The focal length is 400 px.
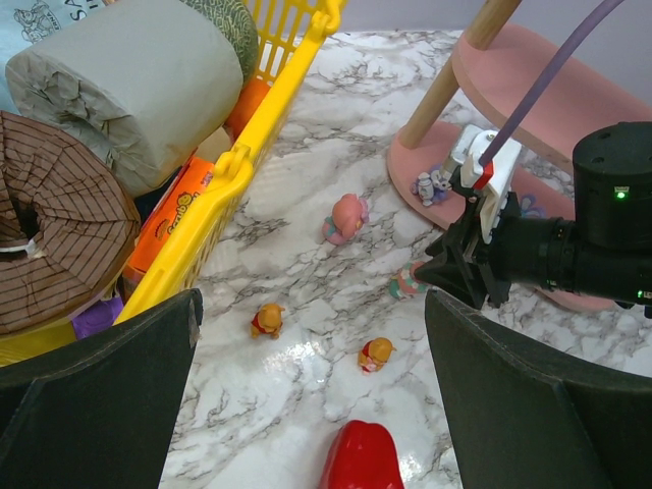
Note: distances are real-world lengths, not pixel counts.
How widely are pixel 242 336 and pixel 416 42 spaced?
62.9 cm

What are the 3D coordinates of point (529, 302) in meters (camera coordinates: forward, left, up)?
(0.547, -0.277, -0.073)

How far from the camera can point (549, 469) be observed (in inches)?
2.70

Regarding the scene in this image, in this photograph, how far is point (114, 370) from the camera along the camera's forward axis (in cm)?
9.1

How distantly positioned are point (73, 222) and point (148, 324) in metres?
0.129

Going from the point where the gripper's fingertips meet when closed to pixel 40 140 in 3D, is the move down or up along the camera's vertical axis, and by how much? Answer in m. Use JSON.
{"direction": "up", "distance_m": 0.074}

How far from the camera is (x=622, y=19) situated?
647mm

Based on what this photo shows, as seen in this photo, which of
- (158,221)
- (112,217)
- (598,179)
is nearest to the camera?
(112,217)

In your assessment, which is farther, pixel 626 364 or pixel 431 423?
pixel 626 364

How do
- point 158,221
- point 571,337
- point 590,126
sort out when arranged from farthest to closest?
point 571,337, point 590,126, point 158,221

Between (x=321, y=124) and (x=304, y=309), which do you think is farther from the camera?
(x=321, y=124)

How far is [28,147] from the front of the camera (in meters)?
0.196

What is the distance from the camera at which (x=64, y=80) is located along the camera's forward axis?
22.5cm

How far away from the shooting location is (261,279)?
1.483ft

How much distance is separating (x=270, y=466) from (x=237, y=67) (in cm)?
35.1

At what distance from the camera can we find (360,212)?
18.24 inches

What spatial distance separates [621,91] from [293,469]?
1.753 feet

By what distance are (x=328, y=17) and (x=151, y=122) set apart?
0.152m

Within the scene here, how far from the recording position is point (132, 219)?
0.722 feet

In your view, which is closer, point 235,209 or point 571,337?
point 235,209

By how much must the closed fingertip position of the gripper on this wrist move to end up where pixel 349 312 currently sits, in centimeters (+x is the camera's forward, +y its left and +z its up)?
(31.6, -3.1, -5.5)

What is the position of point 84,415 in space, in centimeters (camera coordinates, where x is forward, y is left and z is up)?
(8.0, 5.0, -3.4)

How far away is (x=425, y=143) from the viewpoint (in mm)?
581

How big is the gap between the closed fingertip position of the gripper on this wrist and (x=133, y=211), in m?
0.134

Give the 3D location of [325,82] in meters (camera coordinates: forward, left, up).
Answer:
(0.622, 0.005, 0.262)

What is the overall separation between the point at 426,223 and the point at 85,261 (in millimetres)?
440

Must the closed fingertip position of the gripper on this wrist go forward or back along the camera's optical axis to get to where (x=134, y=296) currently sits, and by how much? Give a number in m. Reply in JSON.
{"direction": "forward", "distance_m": 0.026}
